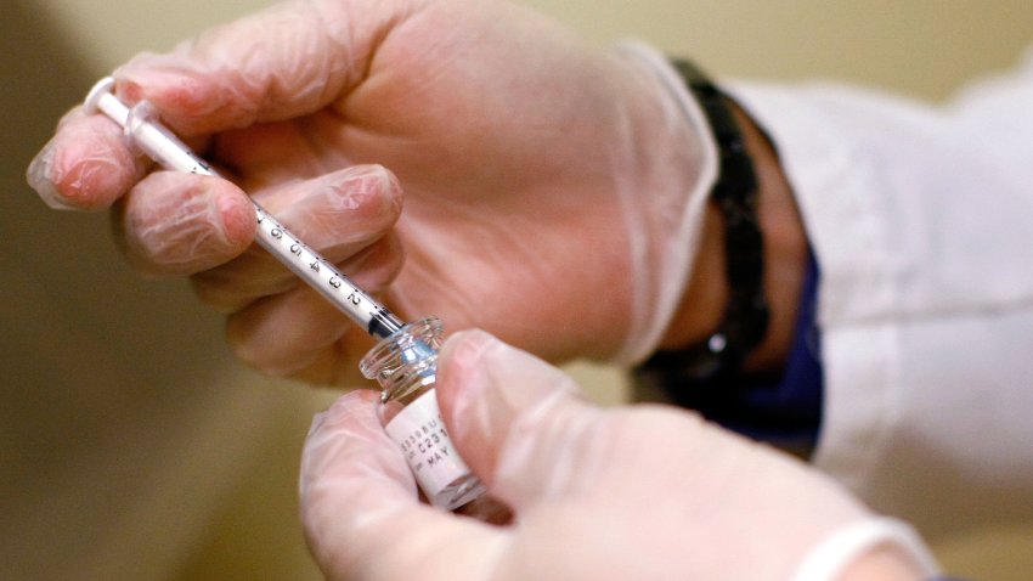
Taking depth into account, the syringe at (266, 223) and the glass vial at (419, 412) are 5.7cm apart.
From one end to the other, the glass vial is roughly 3.6cm.
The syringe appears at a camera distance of 26.8cm.
